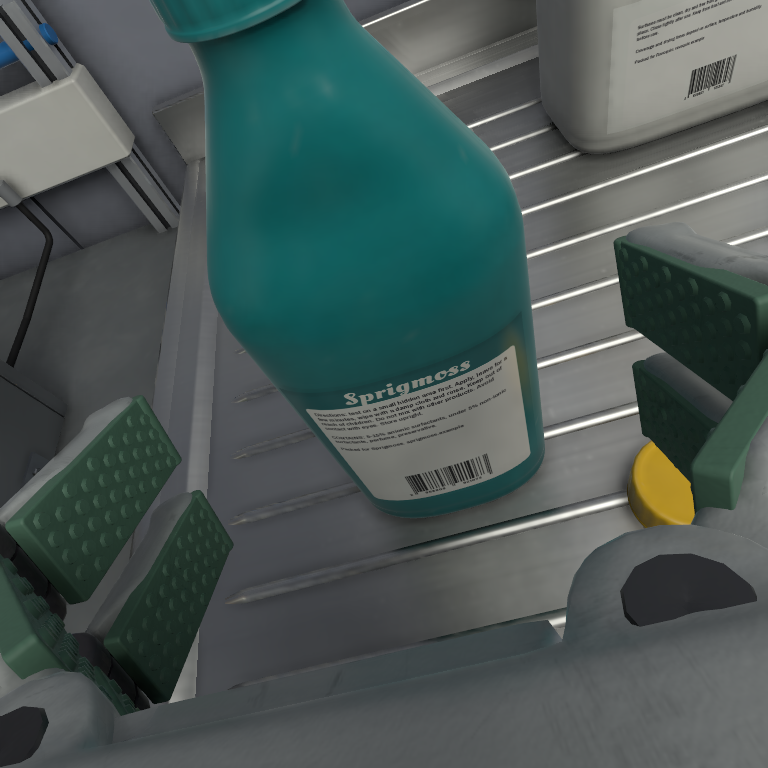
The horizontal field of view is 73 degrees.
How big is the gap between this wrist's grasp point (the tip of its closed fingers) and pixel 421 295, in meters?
0.036

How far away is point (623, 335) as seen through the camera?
0.985 feet

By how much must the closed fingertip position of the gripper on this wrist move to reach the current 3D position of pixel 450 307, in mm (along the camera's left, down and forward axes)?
(-16, -29, 22)

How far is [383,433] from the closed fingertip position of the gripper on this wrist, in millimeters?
69

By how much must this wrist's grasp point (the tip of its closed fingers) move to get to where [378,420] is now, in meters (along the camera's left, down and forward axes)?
(0.005, 0.006, 0.060)

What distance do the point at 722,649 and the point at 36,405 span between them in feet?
1.708

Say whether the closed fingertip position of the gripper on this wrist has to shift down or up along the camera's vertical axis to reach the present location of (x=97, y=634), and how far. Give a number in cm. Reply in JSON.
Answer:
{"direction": "down", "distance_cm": 4.3}

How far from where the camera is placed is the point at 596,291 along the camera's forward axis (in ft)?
1.072

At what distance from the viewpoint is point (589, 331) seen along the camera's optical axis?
312 millimetres

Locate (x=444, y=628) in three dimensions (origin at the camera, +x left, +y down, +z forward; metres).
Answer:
(-0.028, 0.114, 0.244)

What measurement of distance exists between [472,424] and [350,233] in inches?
3.85

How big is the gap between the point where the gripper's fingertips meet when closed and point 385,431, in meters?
0.068

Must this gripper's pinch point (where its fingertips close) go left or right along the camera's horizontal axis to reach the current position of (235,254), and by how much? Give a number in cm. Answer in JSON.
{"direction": "left", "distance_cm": 4.2}

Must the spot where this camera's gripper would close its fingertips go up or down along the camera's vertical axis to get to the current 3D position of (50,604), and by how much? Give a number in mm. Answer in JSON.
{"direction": "down", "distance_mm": 31}

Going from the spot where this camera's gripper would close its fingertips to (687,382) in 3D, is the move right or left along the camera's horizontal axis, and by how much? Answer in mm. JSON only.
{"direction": "right", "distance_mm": 59}

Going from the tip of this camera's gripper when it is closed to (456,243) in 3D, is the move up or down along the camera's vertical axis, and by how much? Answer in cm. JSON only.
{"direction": "up", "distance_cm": 4.4}

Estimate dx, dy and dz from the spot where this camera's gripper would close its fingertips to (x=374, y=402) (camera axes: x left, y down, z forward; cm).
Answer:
(0.6, -0.1, 5.1)

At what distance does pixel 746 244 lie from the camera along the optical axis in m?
0.314

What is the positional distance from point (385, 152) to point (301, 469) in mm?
228

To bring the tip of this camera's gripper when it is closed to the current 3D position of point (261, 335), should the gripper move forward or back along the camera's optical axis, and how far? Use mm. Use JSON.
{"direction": "forward", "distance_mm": 25}
